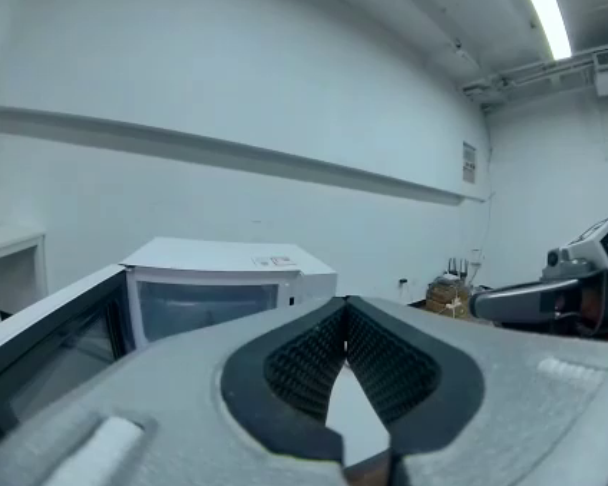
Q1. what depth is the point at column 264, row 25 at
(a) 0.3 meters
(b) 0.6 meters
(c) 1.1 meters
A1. (c) 1.1 meters

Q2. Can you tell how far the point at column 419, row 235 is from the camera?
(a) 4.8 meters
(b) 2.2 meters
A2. (b) 2.2 meters

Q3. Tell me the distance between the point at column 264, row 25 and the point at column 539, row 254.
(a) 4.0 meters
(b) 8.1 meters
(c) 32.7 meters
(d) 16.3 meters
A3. (a) 4.0 meters

